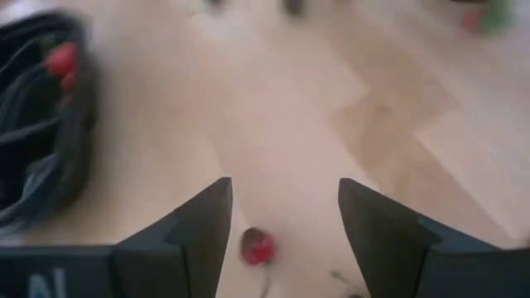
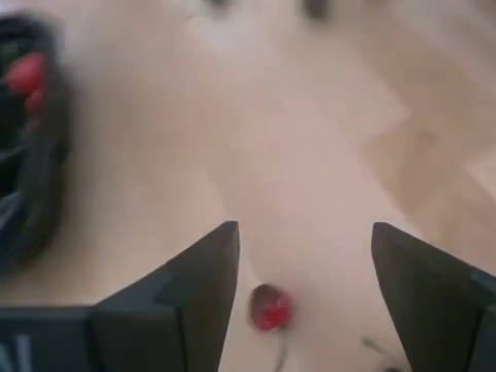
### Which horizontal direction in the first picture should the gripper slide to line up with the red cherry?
left

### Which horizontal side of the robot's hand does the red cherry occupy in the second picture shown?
left

